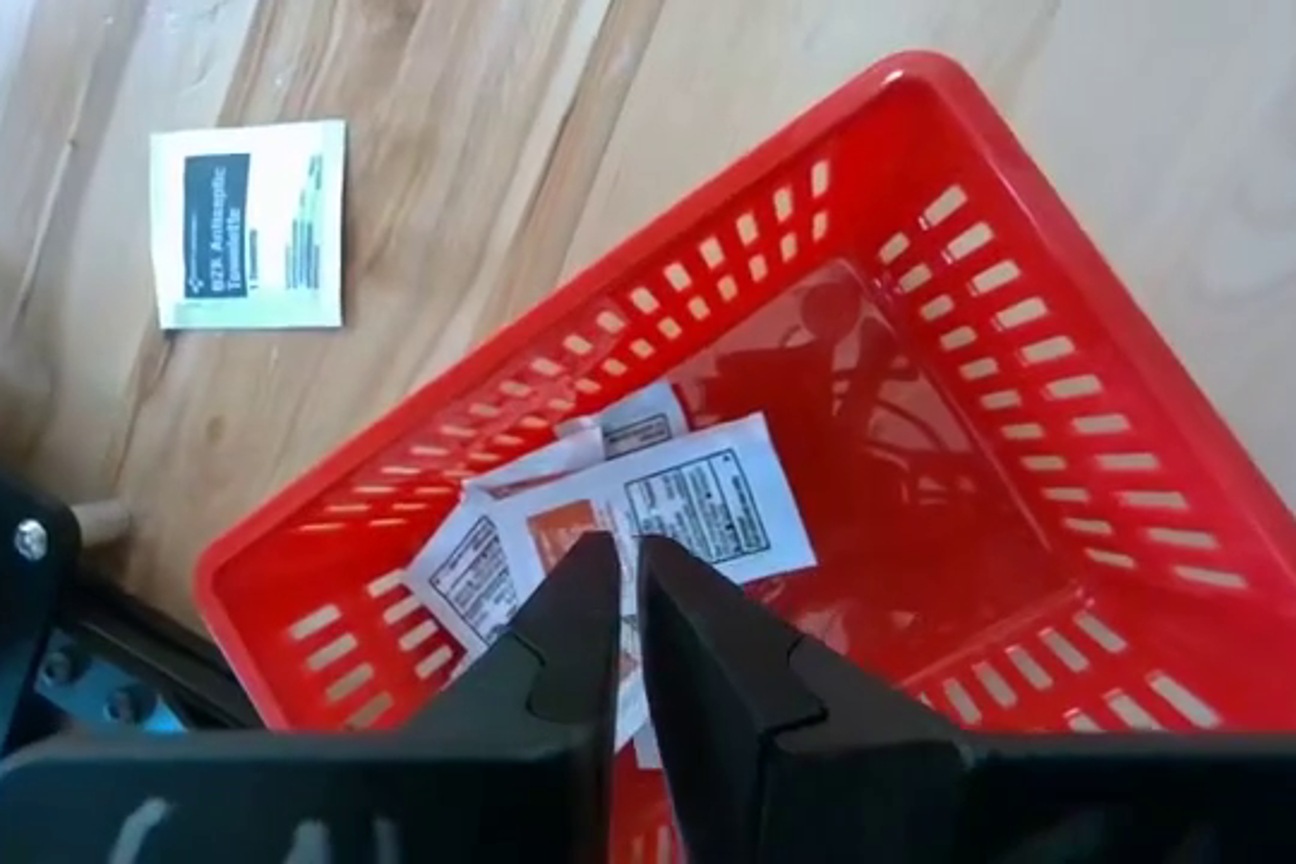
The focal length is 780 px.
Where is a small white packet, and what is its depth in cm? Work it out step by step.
Location: (246, 181)
Edge pixels: (247, 128), (247, 327)
Size in the image = 327 − 128 = 199 px
Real size ≈ 5.1 cm
Depth = focal length × real size / size in the image = 780 × 5.1 / 199 = 20.0 cm
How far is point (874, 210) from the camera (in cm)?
14.6
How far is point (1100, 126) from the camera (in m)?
0.15
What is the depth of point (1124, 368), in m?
0.11
